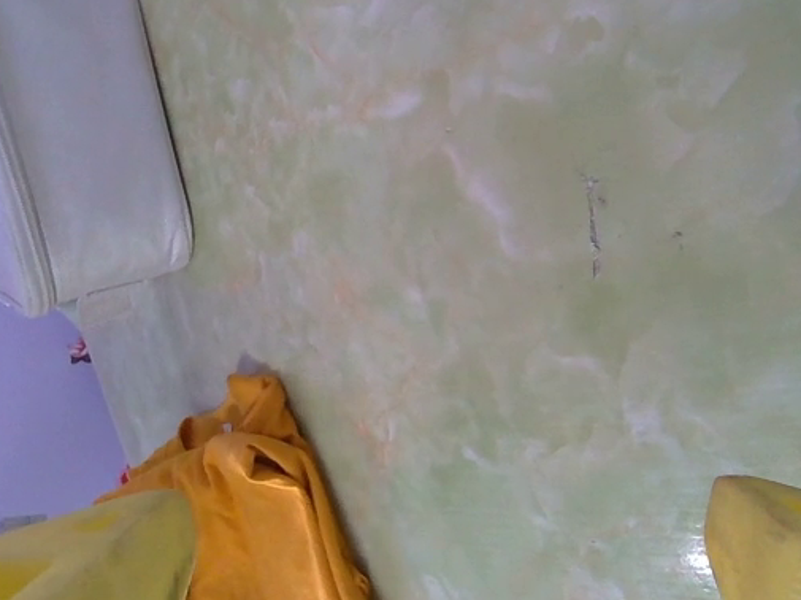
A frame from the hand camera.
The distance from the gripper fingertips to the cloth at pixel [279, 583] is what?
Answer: 0.318 meters
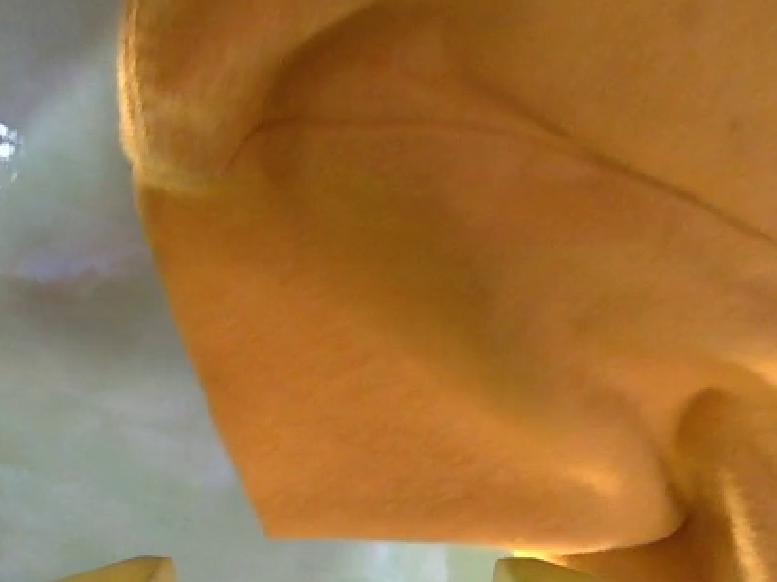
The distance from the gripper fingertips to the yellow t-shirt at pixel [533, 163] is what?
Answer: 0.060 meters
